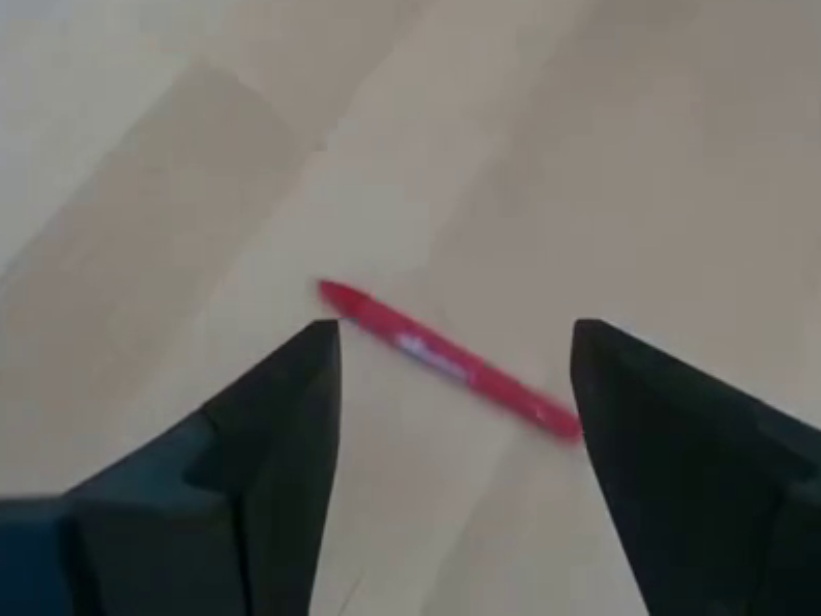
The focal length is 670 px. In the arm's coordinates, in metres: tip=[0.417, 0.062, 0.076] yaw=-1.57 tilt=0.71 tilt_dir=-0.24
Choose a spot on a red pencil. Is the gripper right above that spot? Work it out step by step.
Red pencil: pixel (388, 324)
Spot straight below the gripper: (378, 401)
Gap right in the image ≈ 0.002 m
Gap up in the image ≈ 0.022 m
Image right, in the arm's axes = (cos(yaw), sin(yaw)) = (cos(-1.57), sin(-1.57)) = (0.001, -1.000)
Image up, in the arm's axes = (-sin(yaw), cos(yaw)) = (1.000, 0.001)
Move = gap right × image right + gap up × image up = 0.002 × (0.001, -1.000) + 0.022 × (1.000, 0.001) = (0.022, -0.002) m
New position = tip + move = (0.417, 0.062) + (0.022, -0.002) = (0.439, 0.060) m
Distance to move = √(0.022² + (-0.002)²) = 0.022 m
Lined up (within 0.02 m)? 0.022 ≥ 0.02, so no
